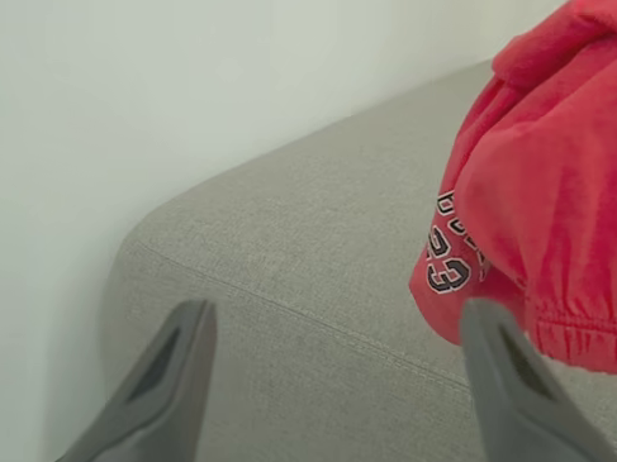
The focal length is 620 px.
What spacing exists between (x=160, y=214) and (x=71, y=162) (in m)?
0.090

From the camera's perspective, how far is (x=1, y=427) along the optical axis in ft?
2.024

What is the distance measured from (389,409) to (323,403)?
0.053 metres

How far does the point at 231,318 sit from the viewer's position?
504 mm

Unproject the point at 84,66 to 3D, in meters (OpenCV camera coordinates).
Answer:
(-0.194, -0.143, 0.549)

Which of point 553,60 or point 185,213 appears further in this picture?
point 185,213

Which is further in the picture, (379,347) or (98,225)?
(98,225)

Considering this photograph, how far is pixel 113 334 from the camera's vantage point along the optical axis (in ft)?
1.929

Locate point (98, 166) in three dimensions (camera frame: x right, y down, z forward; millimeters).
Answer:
(-198, -61, 599)

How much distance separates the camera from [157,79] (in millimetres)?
618

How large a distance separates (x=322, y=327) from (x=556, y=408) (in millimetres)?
389

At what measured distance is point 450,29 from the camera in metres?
1.171

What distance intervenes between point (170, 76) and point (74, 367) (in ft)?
1.052

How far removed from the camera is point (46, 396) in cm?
64.9

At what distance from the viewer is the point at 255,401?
19.43 inches

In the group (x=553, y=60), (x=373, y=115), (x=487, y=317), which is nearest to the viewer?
(x=487, y=317)

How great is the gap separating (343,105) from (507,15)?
2.250 ft

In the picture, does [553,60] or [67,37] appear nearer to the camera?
[553,60]

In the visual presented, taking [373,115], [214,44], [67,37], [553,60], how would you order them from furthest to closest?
[373,115] → [214,44] → [67,37] → [553,60]

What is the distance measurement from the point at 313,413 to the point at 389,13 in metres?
0.694

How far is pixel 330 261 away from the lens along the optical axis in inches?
19.73

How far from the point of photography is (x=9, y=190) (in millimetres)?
533

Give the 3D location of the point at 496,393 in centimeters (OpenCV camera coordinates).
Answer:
(2.7, 2.4, 8.9)
